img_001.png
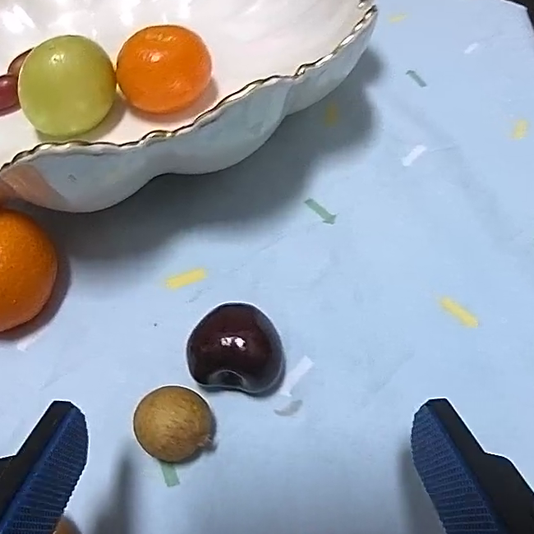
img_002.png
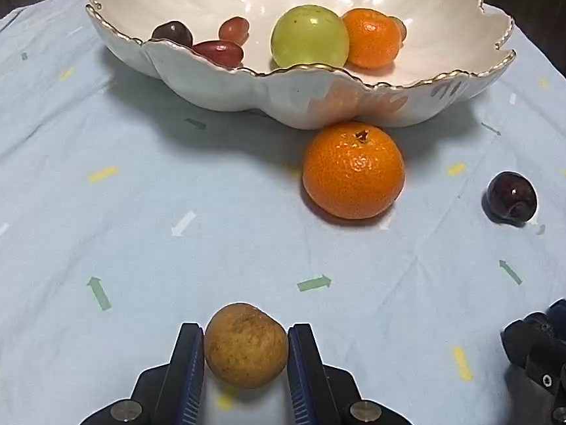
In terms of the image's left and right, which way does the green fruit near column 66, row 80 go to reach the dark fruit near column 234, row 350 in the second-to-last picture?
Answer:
right
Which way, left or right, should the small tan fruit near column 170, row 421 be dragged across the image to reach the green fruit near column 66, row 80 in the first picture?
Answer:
left
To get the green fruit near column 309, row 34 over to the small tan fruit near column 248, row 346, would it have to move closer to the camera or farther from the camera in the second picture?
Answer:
closer
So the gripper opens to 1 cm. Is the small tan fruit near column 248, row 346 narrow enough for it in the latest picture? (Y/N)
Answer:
N
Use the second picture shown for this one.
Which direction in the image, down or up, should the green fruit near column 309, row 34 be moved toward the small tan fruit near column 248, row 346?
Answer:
down
